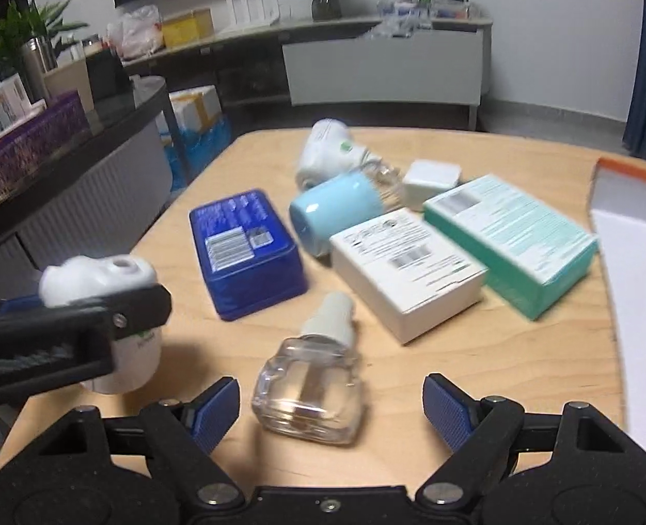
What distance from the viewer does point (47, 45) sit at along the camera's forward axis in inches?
18.75

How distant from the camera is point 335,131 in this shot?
10.70 inches

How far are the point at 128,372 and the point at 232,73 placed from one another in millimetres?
1284

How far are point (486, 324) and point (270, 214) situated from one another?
134mm

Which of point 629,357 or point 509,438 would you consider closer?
point 509,438

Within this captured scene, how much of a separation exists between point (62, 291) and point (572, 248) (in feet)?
0.780

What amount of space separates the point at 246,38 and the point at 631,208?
1.208m

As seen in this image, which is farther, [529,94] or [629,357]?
[529,94]

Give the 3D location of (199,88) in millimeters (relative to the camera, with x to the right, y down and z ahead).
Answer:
(-413, -588, 1154)

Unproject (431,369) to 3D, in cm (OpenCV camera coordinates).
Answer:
(4.8, 4.7, 16.2)

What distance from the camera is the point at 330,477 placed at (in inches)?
5.09

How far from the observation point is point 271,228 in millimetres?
211

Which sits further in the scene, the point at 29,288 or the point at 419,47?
the point at 419,47

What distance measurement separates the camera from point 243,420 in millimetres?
155

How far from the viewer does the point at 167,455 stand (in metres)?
0.064

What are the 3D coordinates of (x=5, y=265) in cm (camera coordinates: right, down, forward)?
(-39.9, -0.6, 36.3)

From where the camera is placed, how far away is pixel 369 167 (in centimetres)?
23.0

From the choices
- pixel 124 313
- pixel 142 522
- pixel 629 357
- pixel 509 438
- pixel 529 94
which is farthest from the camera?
pixel 529 94

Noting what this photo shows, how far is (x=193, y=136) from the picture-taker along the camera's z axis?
1.083 meters

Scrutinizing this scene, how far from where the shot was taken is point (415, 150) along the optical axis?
0.343 metres

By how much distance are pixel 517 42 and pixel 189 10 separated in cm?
128.5

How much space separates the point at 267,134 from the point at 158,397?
32.6 centimetres

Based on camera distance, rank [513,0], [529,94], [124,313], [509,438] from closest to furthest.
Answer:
[509,438]
[124,313]
[513,0]
[529,94]
